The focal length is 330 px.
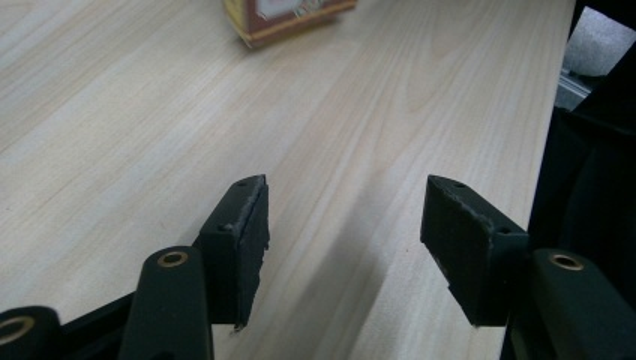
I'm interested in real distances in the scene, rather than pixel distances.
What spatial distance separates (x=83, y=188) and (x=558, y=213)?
0.916 feet

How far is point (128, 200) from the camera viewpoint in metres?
0.114

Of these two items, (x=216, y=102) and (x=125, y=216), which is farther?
(x=216, y=102)

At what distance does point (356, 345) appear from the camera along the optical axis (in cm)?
10.8

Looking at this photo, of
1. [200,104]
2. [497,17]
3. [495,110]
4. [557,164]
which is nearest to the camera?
[200,104]

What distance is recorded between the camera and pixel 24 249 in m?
0.102

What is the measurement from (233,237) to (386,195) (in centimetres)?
8.1

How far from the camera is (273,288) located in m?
0.111

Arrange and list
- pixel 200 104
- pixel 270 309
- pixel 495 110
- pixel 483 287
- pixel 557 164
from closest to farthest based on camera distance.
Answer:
pixel 483 287, pixel 270 309, pixel 200 104, pixel 495 110, pixel 557 164

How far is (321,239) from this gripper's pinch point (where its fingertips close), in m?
0.020

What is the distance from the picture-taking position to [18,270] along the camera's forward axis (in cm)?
9.9

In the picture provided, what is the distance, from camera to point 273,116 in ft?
0.456

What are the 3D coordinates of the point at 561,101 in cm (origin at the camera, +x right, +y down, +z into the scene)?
(76.8, -24.5, 100.8)

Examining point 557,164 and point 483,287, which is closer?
point 483,287

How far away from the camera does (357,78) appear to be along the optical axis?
0.157 metres

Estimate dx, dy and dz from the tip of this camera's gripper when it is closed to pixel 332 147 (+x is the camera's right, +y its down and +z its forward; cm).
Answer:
(-0.4, -2.0, 2.6)

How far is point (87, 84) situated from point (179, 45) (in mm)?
41

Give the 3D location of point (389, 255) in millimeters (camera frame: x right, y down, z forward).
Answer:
(28, 29, 123)

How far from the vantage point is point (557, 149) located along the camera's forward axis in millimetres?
256

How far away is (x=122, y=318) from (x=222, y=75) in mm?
109

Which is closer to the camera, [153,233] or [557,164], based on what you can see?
[153,233]

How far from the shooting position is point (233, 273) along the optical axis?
6.8 centimetres

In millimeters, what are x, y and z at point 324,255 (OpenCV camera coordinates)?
(3, 28, 119)

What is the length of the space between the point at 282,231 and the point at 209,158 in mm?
41

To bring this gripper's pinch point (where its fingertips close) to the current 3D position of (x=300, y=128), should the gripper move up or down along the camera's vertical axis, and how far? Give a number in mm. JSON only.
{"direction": "up", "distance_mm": 28}

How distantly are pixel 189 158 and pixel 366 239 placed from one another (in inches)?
2.93

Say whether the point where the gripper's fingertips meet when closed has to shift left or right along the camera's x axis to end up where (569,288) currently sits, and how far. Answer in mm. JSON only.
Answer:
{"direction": "right", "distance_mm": 33}
